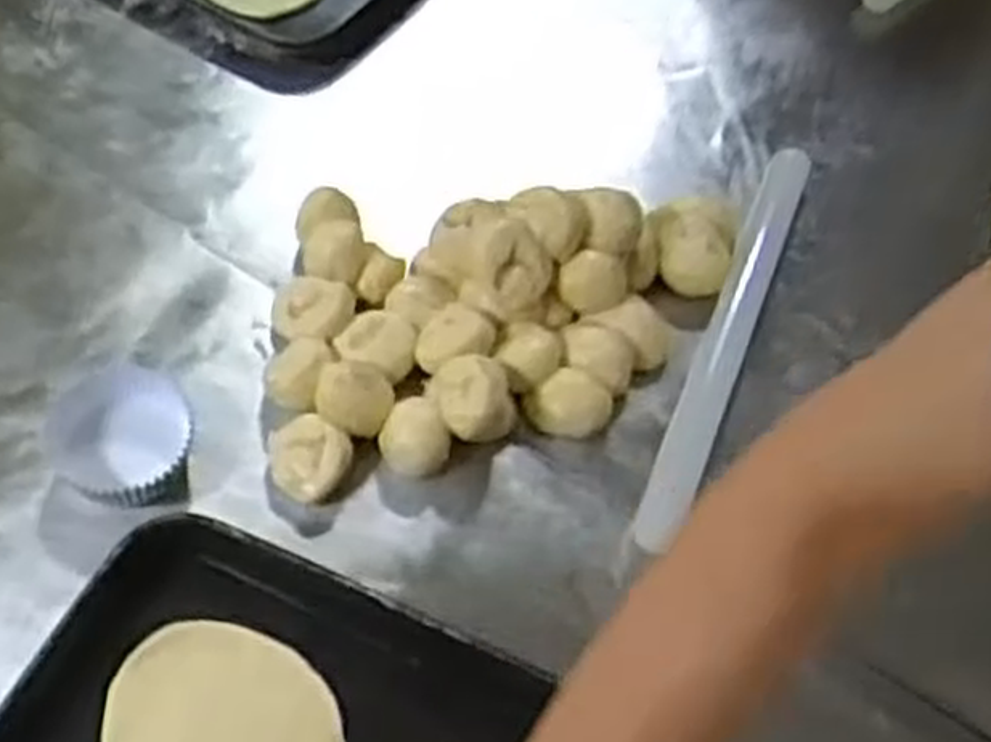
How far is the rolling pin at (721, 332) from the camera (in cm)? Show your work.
Opposite edges: (796, 148), (647, 554)
True span ≈ 27.7 cm
Apparent span = √((796 − 647)² + (554 − 148)²) = 432 px
Focal length ≈ 1250 px
Distance from the camera = focal length × true span / apparent span = 1250 × 27.7 / 432 = 80.2 cm
